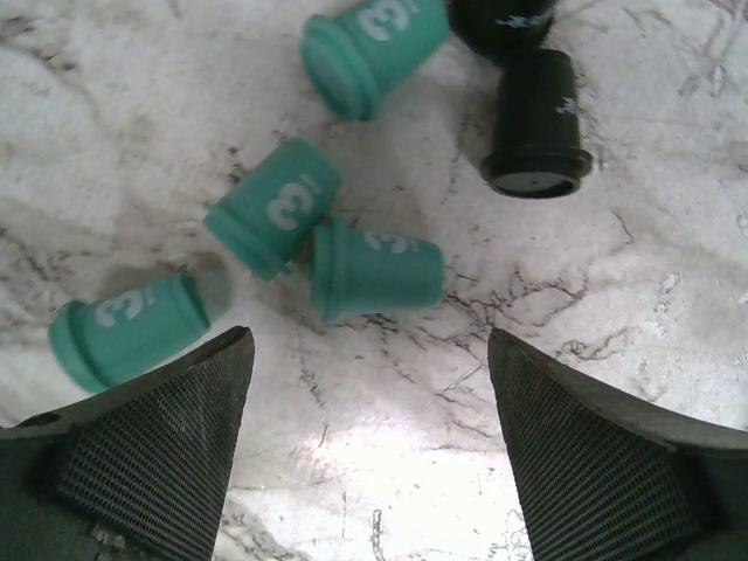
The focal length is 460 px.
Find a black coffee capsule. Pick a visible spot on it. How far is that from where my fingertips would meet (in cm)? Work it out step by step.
Where the fingertips would meet: pixel (354, 337), depth ≈ 15.0 cm
Black coffee capsule: pixel (539, 160), depth ≈ 14.1 cm
Forward = object depth − fingertip depth = 14.1 − 15.0 = -0.9 cm
Right of the fingertips ≈ 5.8 cm
Down from the fingertips ≈ -5.6 cm
Total distance = √(forward² + right² + down²) = √((-0.9)² + 5.8² + (-5.6)²) = 8.1 cm
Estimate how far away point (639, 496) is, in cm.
6.2
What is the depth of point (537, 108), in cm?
14.4
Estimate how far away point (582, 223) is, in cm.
17.7
